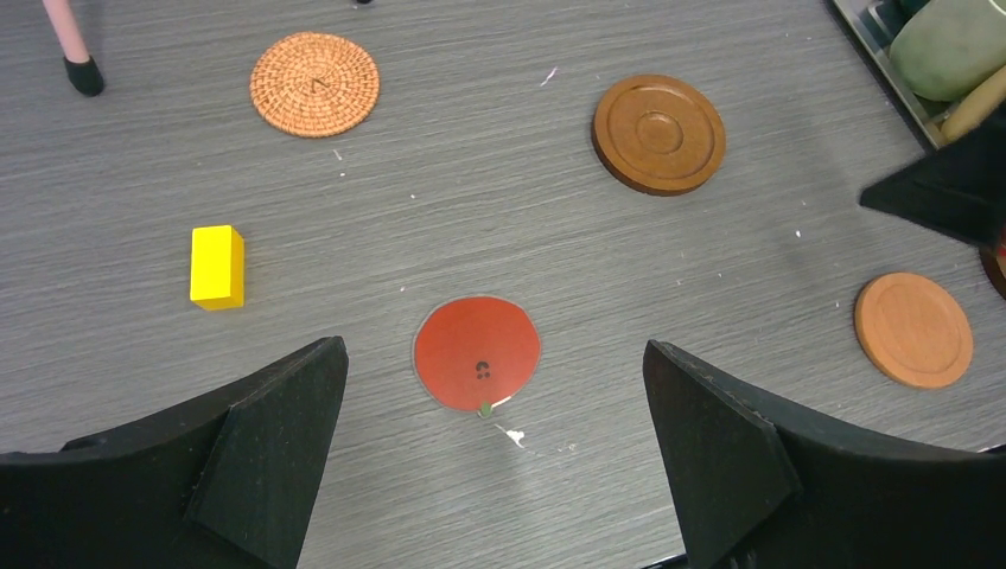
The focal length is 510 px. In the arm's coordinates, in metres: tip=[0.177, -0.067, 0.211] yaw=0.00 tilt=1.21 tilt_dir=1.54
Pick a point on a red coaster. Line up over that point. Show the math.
Red coaster: pixel (476, 350)
Where the gripper would land: (469, 413)
Gap right in the picture ≈ 0.004 m
Gap up in the picture ≈ 0.042 m
Picture right, in the arm's axes = (cos(yaw), sin(yaw)) = (cos(0.00), sin(0.00)) = (1.000, 0.000)
Picture up, in the arm's axes = (-sin(yaw), cos(yaw)) = (0.000, 1.000)
Move = gap right × picture right + gap up × picture up = 0.004 × (1.000, 0.000) + 0.042 × (0.000, 1.000) = (0.004, 0.042) m
New position = tip + move = (0.177, -0.067) + (0.004, 0.042) = (0.181, -0.025) m
Distance to move = √(0.004² + 0.042²) = 0.042 m
Lined up already (within 0.02 m)? 0.042 ≥ 0.02, so no
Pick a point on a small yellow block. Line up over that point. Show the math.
Small yellow block: pixel (215, 291)
Where the gripper would land: (469, 413)
Gap right in the picture ≈ -0.164 m
Gap up in the picture ≈ 0.072 m
Picture right, in the arm's axes = (cos(yaw), sin(yaw)) = (cos(0.00), sin(0.00)) = (1.000, 0.000)
Picture up, in the arm's axes = (-sin(yaw), cos(yaw)) = (0.000, 1.000)
Move = gap right × picture right + gap up × picture up = -0.164 × (1.000, 0.000) + 0.072 × (0.000, 1.000) = (-0.164, 0.072) m
New position = tip + move = (0.177, -0.067) + (-0.164, 0.072) = (0.013, 0.005) m
Distance to move = √((-0.164)² + 0.072²) = 0.179 m
Lined up already (within 0.02 m)? 0.179 ≥ 0.02, so no
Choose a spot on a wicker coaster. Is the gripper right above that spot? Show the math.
Wicker coaster: pixel (316, 80)
Where the gripper would land: (469, 413)
Gap right in the picture ≈ -0.127 m
Gap up in the picture ≈ 0.254 m
Picture right, in the arm's axes = (cos(yaw), sin(yaw)) = (cos(0.00), sin(0.00)) = (1.000, 0.000)
Picture up, in the arm's axes = (-sin(yaw), cos(yaw)) = (0.000, 1.000)
Move = gap right × picture right + gap up × picture up = -0.127 × (1.000, 0.000) + 0.254 × (0.000, 1.000) = (-0.127, 0.254) m
New position = tip + move = (0.177, -0.067) + (-0.127, 0.254) = (0.050, 0.187) m
Distance to move = √((-0.127)² + 0.254²) = 0.284 m
Lined up (within 0.02 m)? 0.284 ≥ 0.02, so no
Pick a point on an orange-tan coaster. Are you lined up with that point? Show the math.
Orange-tan coaster: pixel (912, 328)
Where the gripper would land: (469, 413)
Gap right in the picture ≈ 0.335 m
Gap up in the picture ≈ 0.063 m
Picture right, in the arm's axes = (cos(yaw), sin(yaw)) = (cos(0.00), sin(0.00)) = (1.000, 0.000)
Picture up, in the arm's axes = (-sin(yaw), cos(yaw)) = (0.000, 1.000)
Move = gap right × picture right + gap up × picture up = 0.335 × (1.000, 0.000) + 0.063 × (0.000, 1.000) = (0.335, 0.063) m
New position = tip + move = (0.177, -0.067) + (0.335, 0.063) = (0.512, -0.004) m
Distance to move = √(0.335² + 0.063²) = 0.341 m
Lined up (within 0.02 m)? 0.341 ≥ 0.02, so no
